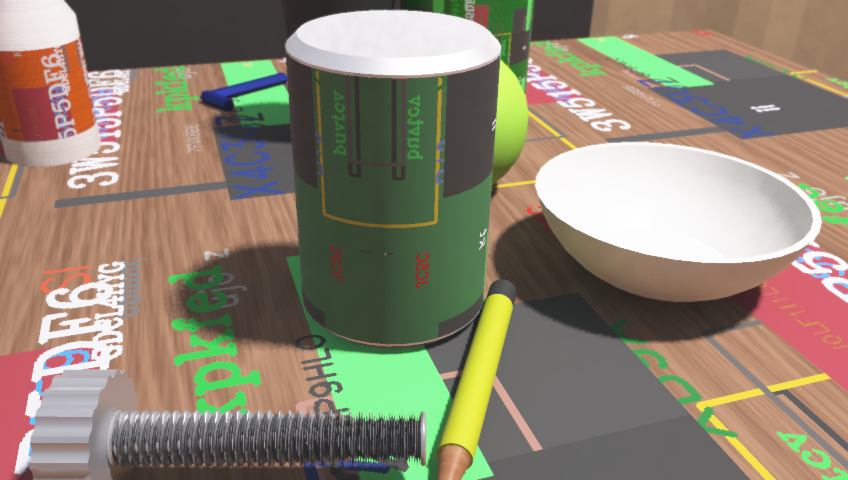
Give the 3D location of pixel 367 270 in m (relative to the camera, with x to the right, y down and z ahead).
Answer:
(-0.020, 0.011, 0.265)

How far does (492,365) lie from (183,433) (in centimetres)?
10.5

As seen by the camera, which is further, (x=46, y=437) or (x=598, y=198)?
(x=598, y=198)

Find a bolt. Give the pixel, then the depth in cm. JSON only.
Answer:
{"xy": [115, 438], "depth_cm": 20.8}

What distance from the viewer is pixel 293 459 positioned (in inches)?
8.40

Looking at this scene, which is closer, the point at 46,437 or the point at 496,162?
the point at 46,437

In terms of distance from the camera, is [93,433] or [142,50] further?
[142,50]

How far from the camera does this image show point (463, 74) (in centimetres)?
23.8

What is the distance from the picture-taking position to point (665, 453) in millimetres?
241

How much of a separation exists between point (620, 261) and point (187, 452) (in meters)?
0.166

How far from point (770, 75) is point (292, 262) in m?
0.451

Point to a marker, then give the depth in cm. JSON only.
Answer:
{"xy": [475, 384], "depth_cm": 25.1}

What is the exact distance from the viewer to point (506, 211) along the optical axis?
38.7 cm

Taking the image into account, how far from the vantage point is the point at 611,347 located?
0.947ft

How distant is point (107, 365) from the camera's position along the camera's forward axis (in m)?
0.273

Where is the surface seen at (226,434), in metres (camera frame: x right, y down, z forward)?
(-0.055, 0.054, 0.210)

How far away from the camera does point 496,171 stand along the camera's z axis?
0.376 metres

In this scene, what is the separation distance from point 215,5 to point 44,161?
443 millimetres

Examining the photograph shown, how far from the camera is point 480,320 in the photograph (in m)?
0.287
